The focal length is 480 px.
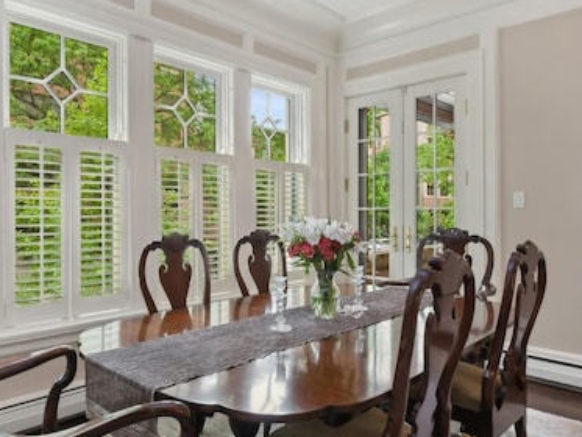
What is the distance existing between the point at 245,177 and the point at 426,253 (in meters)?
1.60

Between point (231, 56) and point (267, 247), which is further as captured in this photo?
point (231, 56)

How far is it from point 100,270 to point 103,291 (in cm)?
14

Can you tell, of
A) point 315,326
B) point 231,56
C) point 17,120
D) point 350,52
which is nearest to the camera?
point 315,326

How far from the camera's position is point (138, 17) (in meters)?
3.17

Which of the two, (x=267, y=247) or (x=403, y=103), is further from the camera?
(x=403, y=103)

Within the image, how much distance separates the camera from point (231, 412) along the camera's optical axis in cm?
119

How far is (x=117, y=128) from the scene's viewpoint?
123 inches

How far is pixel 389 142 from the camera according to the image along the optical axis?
15.1 feet

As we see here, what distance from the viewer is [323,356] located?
1660mm

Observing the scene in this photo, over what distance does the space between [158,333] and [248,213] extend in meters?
2.16

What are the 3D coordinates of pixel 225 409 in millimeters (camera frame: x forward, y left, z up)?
(1212, 169, -488)

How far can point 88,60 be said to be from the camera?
9.81 feet

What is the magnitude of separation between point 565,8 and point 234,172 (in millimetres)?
2619

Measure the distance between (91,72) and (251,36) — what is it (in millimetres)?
1501

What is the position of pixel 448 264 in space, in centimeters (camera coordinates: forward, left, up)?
(134, -41, -12)

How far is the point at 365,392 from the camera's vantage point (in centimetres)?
135

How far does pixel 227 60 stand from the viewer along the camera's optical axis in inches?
150

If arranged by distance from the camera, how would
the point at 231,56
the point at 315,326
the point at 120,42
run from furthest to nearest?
the point at 231,56
the point at 120,42
the point at 315,326

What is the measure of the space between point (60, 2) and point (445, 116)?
121 inches

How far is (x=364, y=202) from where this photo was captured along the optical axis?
481 centimetres

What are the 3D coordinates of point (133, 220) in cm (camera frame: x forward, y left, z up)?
(310, 104, -2)

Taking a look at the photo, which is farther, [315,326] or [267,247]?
[267,247]
